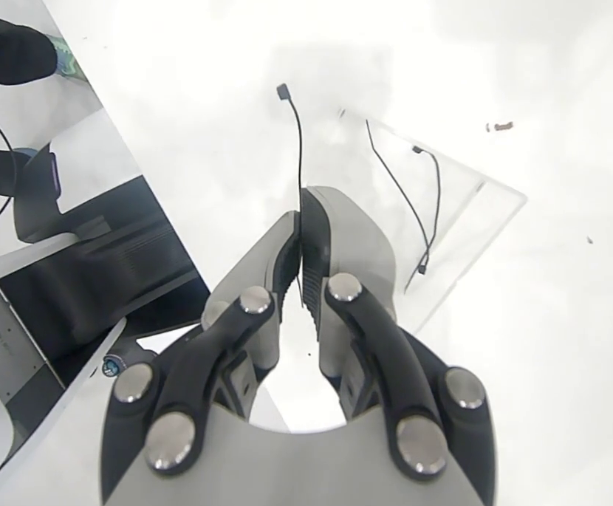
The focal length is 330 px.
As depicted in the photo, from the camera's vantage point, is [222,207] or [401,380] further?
[222,207]

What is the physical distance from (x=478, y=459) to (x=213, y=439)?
0.048m

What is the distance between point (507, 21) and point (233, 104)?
0.145 meters

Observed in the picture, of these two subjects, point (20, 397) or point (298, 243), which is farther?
point (20, 397)

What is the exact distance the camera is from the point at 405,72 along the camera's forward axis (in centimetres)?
16.0

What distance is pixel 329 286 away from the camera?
0.277 ft

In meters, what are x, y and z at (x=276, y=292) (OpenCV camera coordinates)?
(-0.009, 0.010, 0.094)

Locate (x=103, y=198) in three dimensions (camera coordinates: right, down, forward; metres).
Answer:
(-0.409, -0.113, 0.639)

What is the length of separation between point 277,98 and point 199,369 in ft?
0.509

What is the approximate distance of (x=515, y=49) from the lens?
0.146 m

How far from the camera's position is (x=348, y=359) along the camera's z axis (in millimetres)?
88

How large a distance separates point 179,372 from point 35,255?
608 millimetres

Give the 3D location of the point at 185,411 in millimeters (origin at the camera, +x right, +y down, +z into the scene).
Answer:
(-23, 29, 66)

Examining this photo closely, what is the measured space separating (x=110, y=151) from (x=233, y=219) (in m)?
0.522

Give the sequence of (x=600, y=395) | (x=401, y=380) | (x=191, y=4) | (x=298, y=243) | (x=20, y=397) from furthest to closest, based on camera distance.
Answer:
(x=20, y=397) → (x=600, y=395) → (x=191, y=4) → (x=298, y=243) → (x=401, y=380)

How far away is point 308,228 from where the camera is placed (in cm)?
10.5

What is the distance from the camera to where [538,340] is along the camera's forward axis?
20.8 cm

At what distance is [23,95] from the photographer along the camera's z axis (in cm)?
95.7

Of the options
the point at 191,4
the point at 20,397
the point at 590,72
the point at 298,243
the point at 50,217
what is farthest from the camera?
the point at 50,217

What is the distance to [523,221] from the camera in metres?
0.180

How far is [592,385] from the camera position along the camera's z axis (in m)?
0.212

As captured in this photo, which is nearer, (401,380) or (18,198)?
(401,380)

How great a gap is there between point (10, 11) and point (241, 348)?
1.388m
